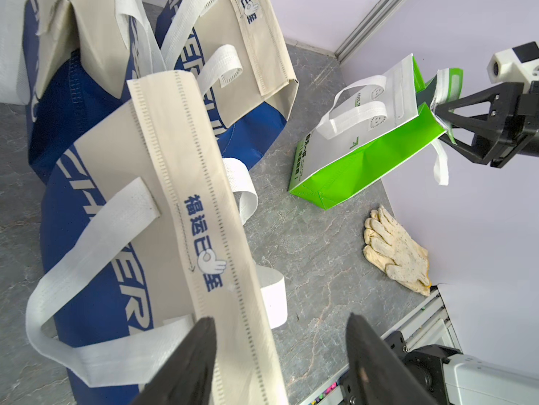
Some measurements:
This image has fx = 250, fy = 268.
How much should the hand move in the plane at right angles to the fingers to point right at the bag at <383, 124>?
(A) left: 14.3 centimeters, up: 1.6 centimeters
(B) right: 14.3 centimeters, up: 1.6 centimeters
B
From this vantage point, how far off is the bag at <383, 124>?
(A) 32.6 centimeters
(B) 22.0 centimeters
A
